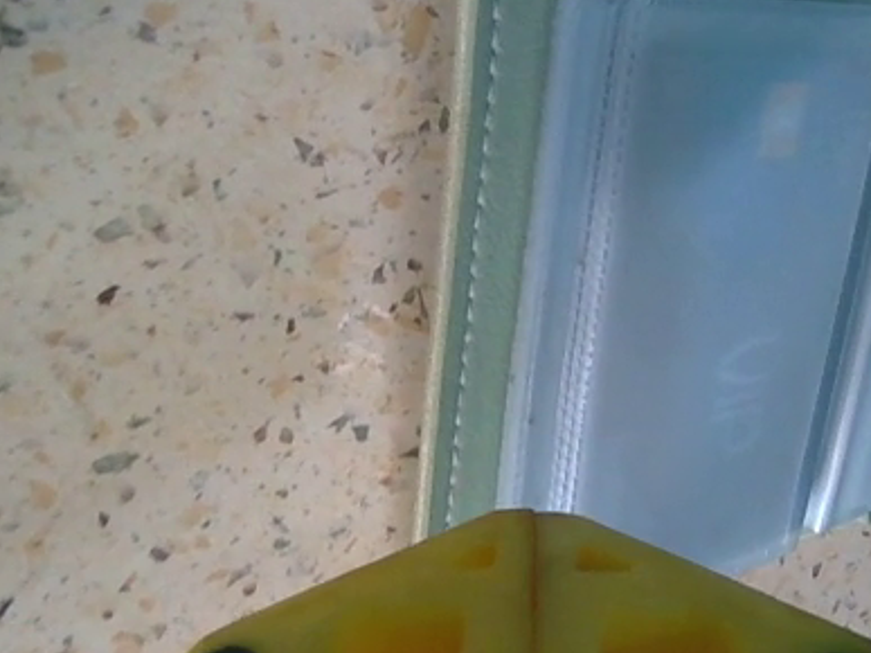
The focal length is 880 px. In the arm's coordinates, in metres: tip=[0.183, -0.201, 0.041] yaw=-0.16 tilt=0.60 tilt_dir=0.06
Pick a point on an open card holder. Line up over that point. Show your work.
Open card holder: pixel (478, 264)
Going straight down, the gripper lands at: (432, 457)
Error right in the image: about 0.006 m
Error up in the image: about 0.025 m
Image right, in the arm's axes = (cos(yaw), sin(yaw)) = (cos(-0.16), sin(-0.16)) = (0.987, -0.159)
Image up, in the arm's axes = (-sin(yaw), cos(yaw)) = (0.159, 0.987)
Move = error right * image right + error up * image up = 0.006 * (0.987, -0.159) + 0.025 * (0.159, 0.987) = (0.010, 0.024) m
Target = tip + move = (0.183, -0.201) + (0.010, 0.024) = (0.193, -0.177) m
Distance to move = sqrt(0.010^2 + 0.024^2) = 0.026 m
Lined up before the move (within 0.02 m)? 0.026 >= 0.02, so no
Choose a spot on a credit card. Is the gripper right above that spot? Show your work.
Credit card: pixel (730, 291)
Going straight down, the gripper lands at: (432, 457)
Error right in the image: about 0.046 m
Error up in the image: about 0.014 m
Image right, in the arm's axes = (cos(yaw), sin(yaw)) = (cos(-0.16), sin(-0.16)) = (0.987, -0.159)
Image up, in the arm's axes = (-sin(yaw), cos(yaw)) = (0.159, 0.987)
Move = error right * image right + error up * image up = 0.046 * (0.987, -0.159) + 0.014 * (0.159, 0.987) = (0.048, 0.007) m
Target = tip + move = (0.183, -0.201) + (0.048, 0.007) = (0.231, -0.194) m
Distance to move = sqrt(0.048^2 + 0.007^2) = 0.049 m
Lined up (within 0.02 m)? 0.049 >= 0.02, so no
